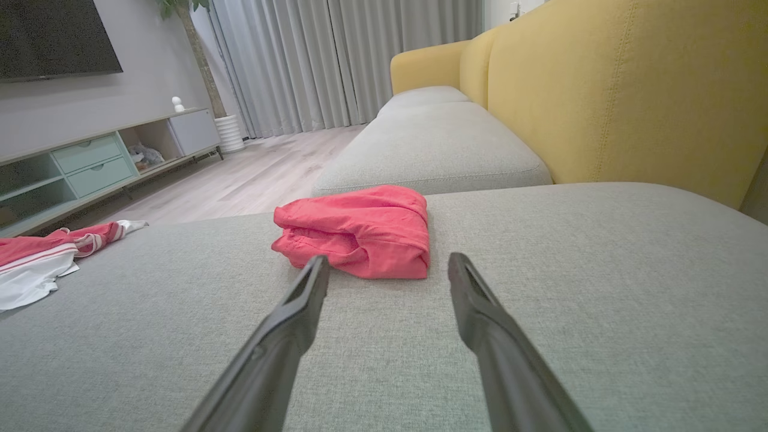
What's nearer the camera in this picture, the garment at [361, 227] or the yellow upholstered backrest at [627, 78]?
[a] the yellow upholstered backrest
[b] the garment
b
Please tell me how long the garment at [361, 227] is.
[a] 79 mm
[b] 140 mm
b
